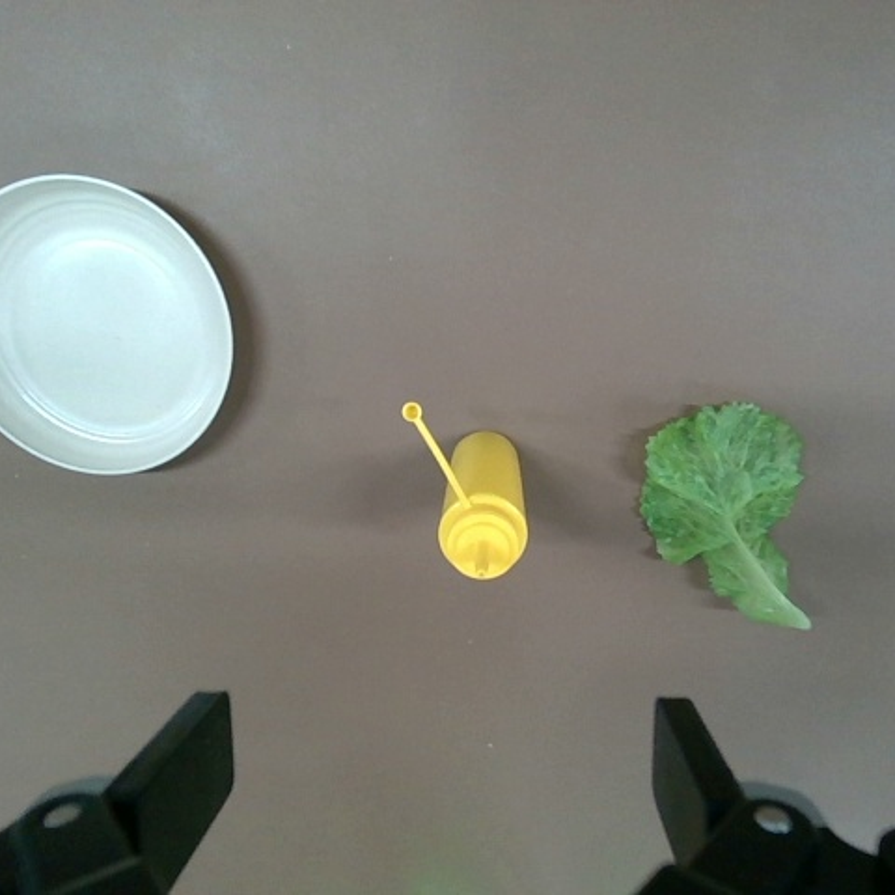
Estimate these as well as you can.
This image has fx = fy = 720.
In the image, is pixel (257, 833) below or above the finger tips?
below
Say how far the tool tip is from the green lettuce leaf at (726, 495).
about 378 mm
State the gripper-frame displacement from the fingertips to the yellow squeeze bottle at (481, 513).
5 mm to the right, 2 mm up and 214 mm forward
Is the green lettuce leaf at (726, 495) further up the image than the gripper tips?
yes
